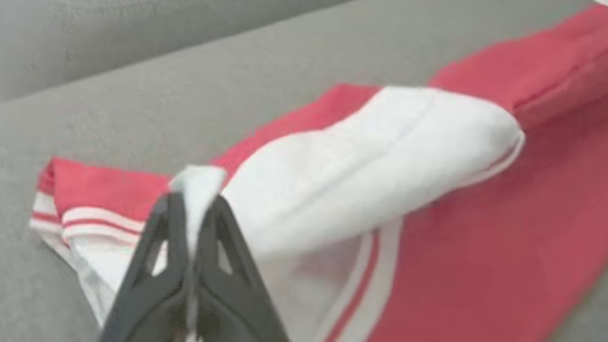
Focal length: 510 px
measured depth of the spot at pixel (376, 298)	21.8 cm.
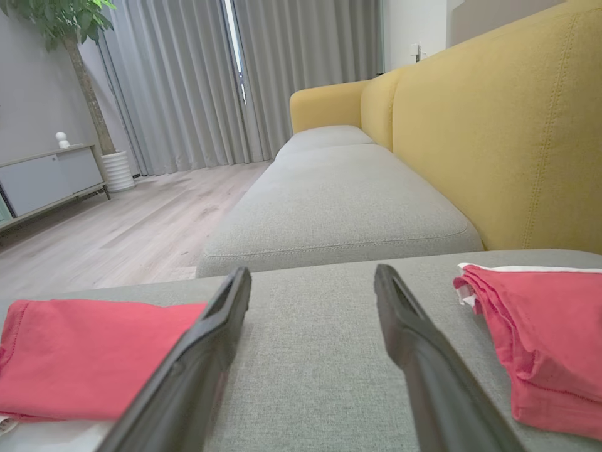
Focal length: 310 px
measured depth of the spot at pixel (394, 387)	20.7 cm.
